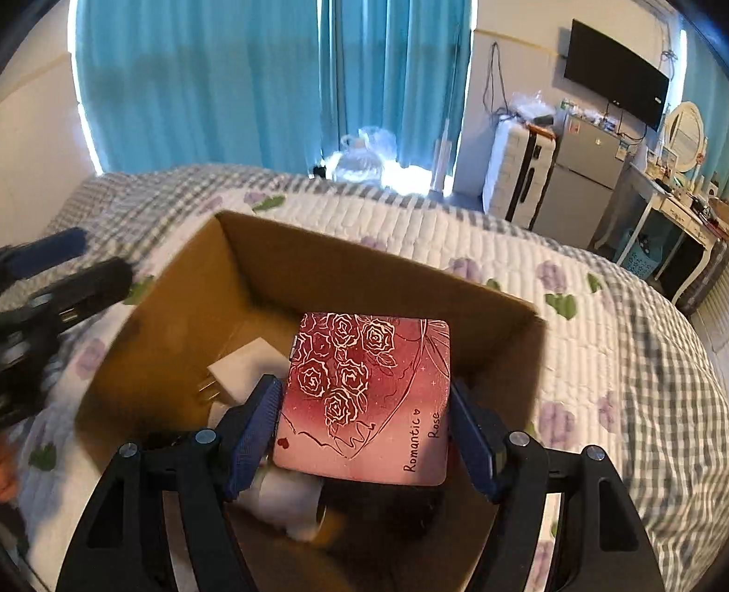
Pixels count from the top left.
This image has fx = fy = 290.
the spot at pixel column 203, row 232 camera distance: 17 cm.
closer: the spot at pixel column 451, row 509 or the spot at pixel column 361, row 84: The spot at pixel column 451, row 509.
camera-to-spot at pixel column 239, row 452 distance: 7 cm.
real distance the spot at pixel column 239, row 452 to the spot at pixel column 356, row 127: 214 cm.
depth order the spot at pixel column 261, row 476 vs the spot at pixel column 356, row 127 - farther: The spot at pixel column 356, row 127.
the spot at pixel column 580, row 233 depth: 129 cm.
